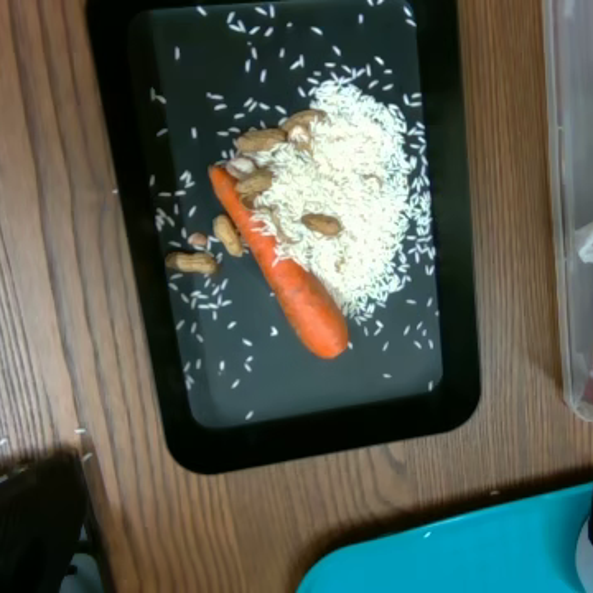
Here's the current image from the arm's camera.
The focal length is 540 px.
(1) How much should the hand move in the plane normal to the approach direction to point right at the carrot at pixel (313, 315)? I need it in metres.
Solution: Left: 0.015m; down: 0.074m
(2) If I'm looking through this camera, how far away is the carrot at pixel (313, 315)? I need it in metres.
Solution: 0.311m
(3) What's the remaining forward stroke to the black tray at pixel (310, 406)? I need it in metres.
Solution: 0.209m
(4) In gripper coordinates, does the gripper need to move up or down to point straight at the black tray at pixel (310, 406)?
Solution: Down
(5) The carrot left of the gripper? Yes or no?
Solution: Yes
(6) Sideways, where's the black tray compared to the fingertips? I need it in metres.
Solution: Left: 0.019m
